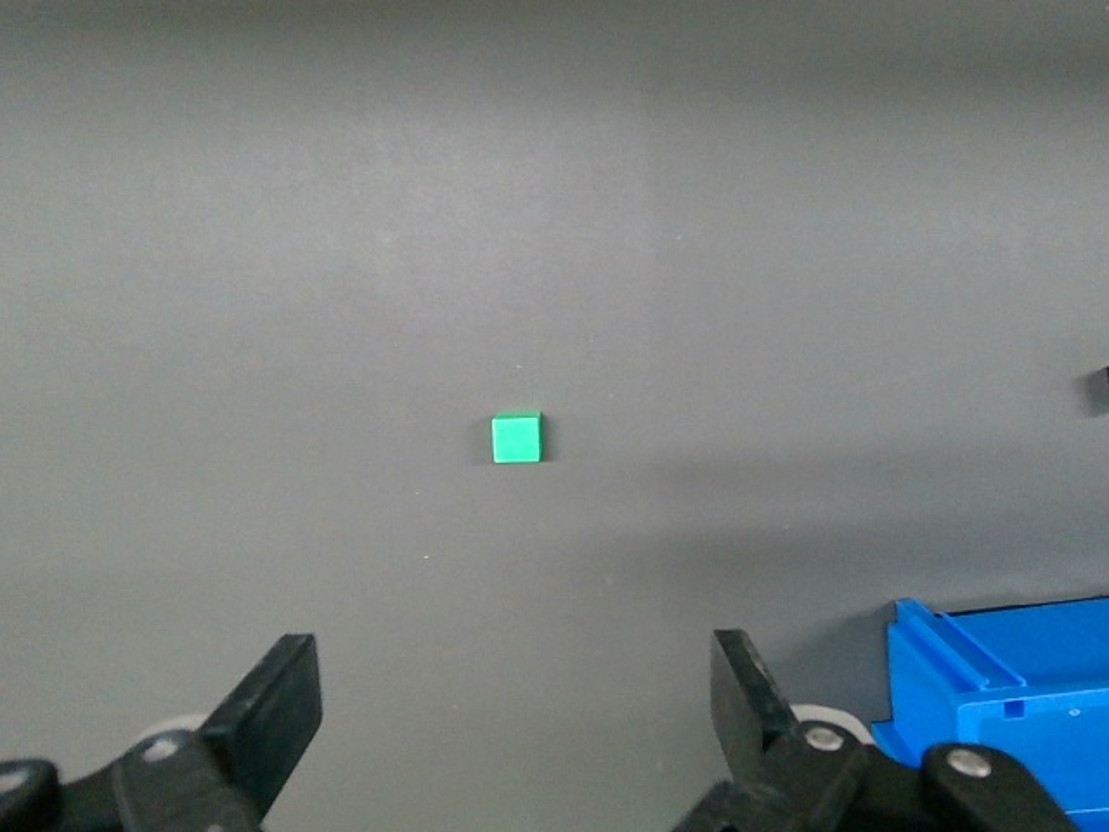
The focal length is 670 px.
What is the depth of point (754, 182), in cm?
52.8
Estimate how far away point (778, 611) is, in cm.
58.3
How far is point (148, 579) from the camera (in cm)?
59.7
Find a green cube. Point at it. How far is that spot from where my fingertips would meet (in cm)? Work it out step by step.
Where the fingertips would meet: pixel (517, 677), depth: about 16.4 cm
Green cube: pixel (517, 432), depth: about 55.0 cm
Ahead = object depth - fingertip depth = 55.0 - 16.4 = 38.6 cm
Right of the fingertips: about -2.5 cm
Down from the fingertips: about -5.5 cm
Total distance = sqrt(ahead^2 + right^2 + down^2) = sqrt(38.6^2 + (-2.5)^2 + (-5.5)^2) = 39.1 cm
